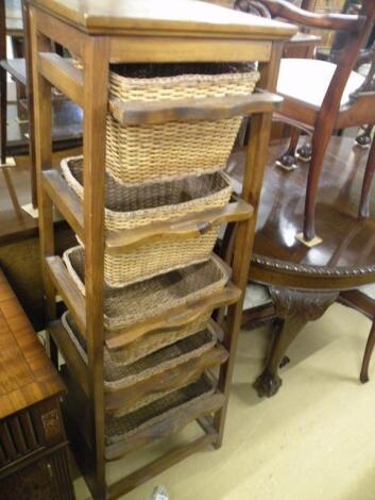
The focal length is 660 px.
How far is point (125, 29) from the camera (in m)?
1.31
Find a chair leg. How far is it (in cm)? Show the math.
Location: (314, 179)
Edge pixels: (307, 240), (322, 126)
Size in pixels = √((322 − 307)² + (240 − 126)²) = 115 px
Physical size ≈ 35.7 cm
Distance from the camera = focal length × physical size / size in pixels = 660 × 35.7 / 115 = 204.9 cm
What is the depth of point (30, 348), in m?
1.76
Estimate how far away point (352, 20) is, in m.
1.77
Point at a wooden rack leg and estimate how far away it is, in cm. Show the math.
Location: (245, 231)
Edge pixels: (217, 445), (274, 43)
Size in pixels = √((274 − 217)² + (445 − 43)²) = 406 px
Physical size ≈ 106.1 cm
Distance from the camera = focal length × physical size / size in pixels = 660 × 106.1 / 406 = 172.5 cm
